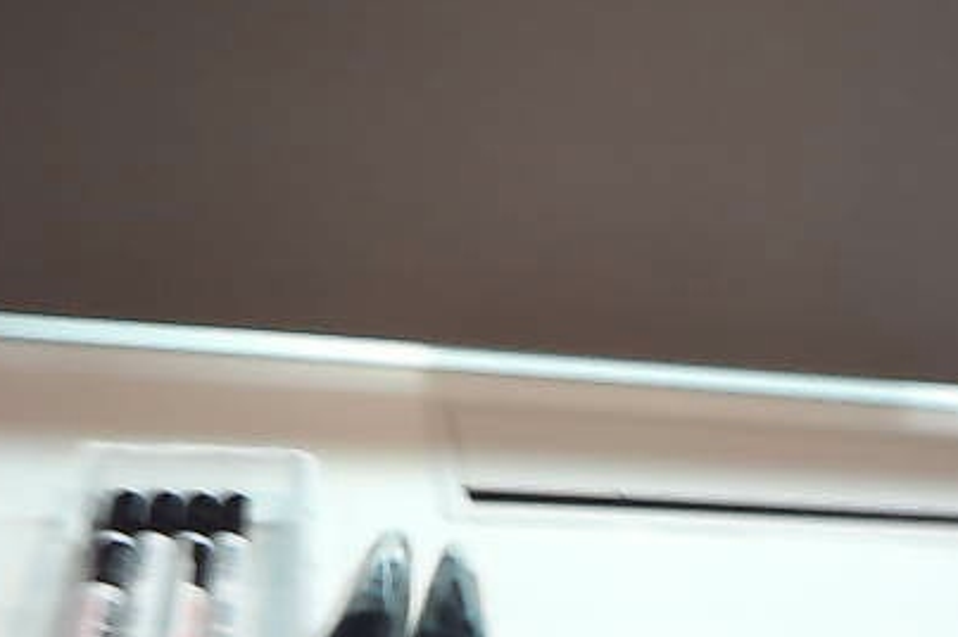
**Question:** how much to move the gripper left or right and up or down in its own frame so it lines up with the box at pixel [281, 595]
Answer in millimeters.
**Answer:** left by 91, down by 292

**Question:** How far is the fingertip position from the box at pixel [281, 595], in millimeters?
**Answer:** 389

